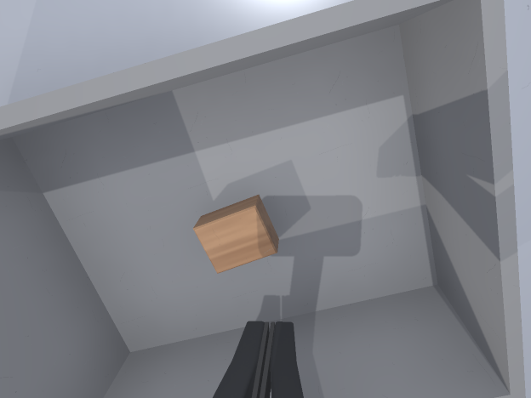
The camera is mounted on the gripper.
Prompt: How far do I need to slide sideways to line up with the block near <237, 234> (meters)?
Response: 0.019 meters left

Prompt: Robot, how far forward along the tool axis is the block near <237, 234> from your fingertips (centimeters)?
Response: 3.7 centimeters

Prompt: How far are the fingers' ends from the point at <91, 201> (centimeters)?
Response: 11.5 centimeters

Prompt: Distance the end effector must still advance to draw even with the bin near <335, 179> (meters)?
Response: 0.056 meters

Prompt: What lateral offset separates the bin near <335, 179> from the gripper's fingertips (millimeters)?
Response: 28 millimeters right

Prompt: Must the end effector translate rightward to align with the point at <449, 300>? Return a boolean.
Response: true

